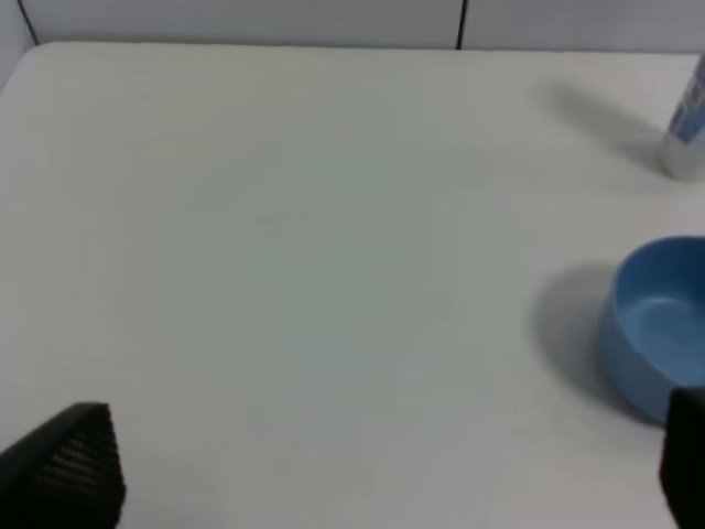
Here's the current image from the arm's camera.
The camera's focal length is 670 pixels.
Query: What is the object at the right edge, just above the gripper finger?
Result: It is a blue bowl, partly cut off by the edge of the picture.
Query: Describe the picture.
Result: A mostly empty white tabletop has a blue bowl and part of a clear container with a blue label at its right side, with dark gripper fingers in the lower corners.
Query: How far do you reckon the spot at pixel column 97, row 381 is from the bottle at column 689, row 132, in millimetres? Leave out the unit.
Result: 448
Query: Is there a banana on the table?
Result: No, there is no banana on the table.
